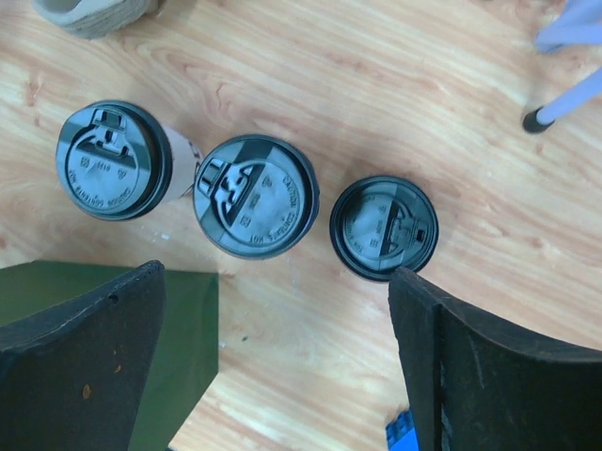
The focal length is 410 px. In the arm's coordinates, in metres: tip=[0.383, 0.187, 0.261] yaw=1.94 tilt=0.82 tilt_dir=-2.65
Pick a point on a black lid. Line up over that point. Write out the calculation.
Black lid: pixel (383, 220)
Where the gripper would land: (322, 225)
Gap right in the image ~ 0.056 m
Gap up in the image ~ 0.006 m
Image right, in the arm's axes = (cos(yaw), sin(yaw)) = (cos(1.94), sin(1.94)) = (-0.361, 0.933)
Image up, in the arm's axes = (-sin(yaw), cos(yaw)) = (-0.933, -0.361)
Move = gap right * image right + gap up * image up = 0.056 * (-0.361, 0.933) + 0.006 * (-0.933, -0.361) = (-0.026, 0.050) m
Target = tip + move = (0.383, 0.187) + (-0.026, 0.050) = (0.357, 0.237) m
Distance to move = sqrt((-0.026)**2 + 0.050**2) = 0.056 m
Already lined up (within 0.02 m)? 0.056 >= 0.02, so no
